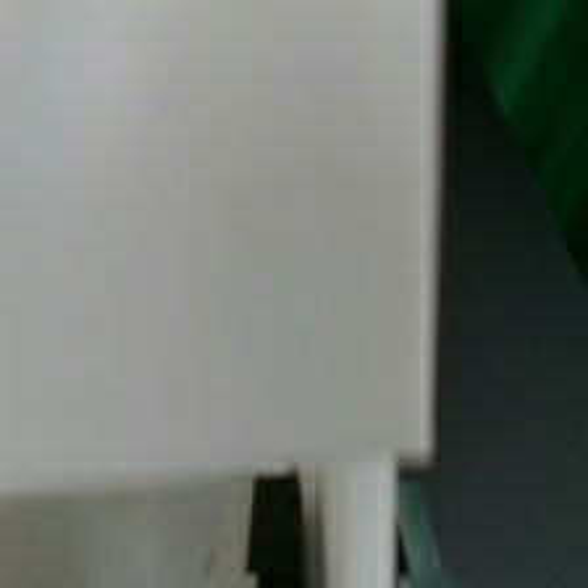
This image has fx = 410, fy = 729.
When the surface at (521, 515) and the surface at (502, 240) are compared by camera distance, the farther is the surface at (502, 240).
